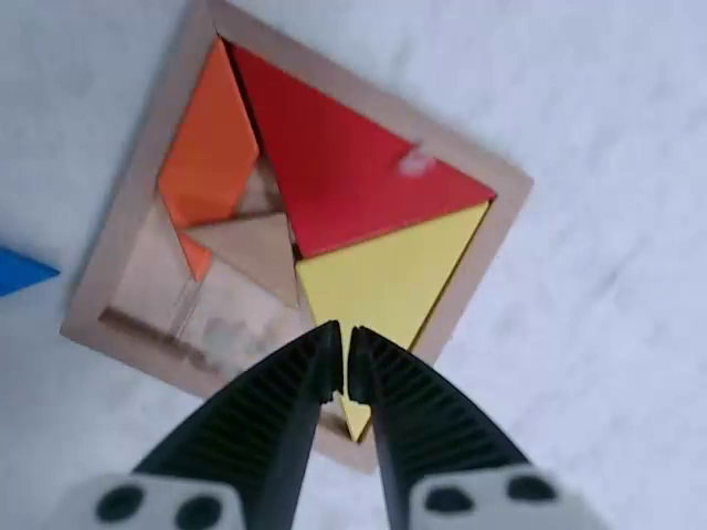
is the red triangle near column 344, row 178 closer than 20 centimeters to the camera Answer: yes
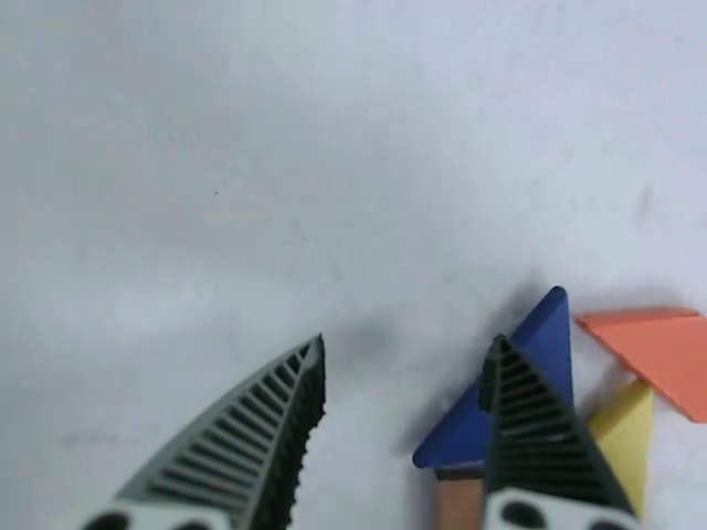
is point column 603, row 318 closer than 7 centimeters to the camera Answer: no
